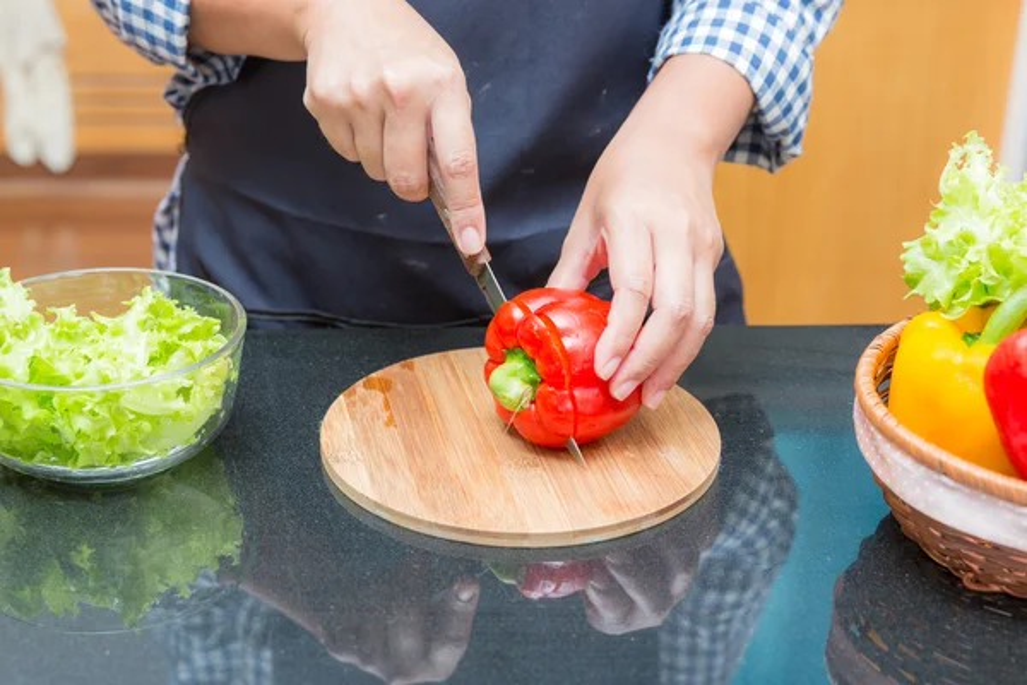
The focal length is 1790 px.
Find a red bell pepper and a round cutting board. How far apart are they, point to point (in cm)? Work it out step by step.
Red bell pepper: pixel (553, 369), depth ≈ 96.3 cm
Round cutting board: pixel (495, 471), depth ≈ 95.3 cm
Difference across the image ≈ 6.3 cm
Depth difference = 96.3 − 95.3 = 1.0 cm
Total distance = √(difference across the image² + depth difference²) = √(6.3² + 1.0²) = 6.4 cm
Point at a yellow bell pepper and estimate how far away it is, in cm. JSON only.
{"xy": [950, 384], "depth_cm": 86.4}
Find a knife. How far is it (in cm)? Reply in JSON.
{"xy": [476, 259], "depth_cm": 101.5}
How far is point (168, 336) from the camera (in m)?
0.98
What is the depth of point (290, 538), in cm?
90.4
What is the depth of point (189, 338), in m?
0.99
